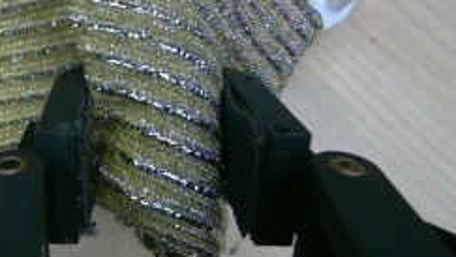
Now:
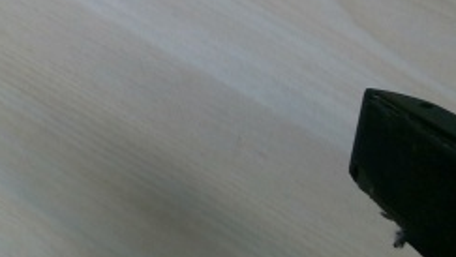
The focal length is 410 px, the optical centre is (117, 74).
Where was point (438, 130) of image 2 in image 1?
on the gripper
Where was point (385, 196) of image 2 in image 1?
on the gripper
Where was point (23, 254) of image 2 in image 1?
out of view
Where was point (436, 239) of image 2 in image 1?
on the gripper
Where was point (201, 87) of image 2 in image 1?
out of view
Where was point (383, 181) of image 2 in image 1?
on the gripper
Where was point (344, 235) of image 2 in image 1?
out of view
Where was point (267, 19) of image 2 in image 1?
out of view
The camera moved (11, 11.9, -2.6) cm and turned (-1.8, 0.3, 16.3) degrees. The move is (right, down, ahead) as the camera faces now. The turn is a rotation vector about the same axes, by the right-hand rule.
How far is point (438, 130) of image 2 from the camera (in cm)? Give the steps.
In image 1: it moves with the camera, so can't triangulate
Depth: about 7.1 cm
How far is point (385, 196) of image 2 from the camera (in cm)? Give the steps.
In image 1: it moves with the camera, so can't triangulate
Depth: about 8.1 cm
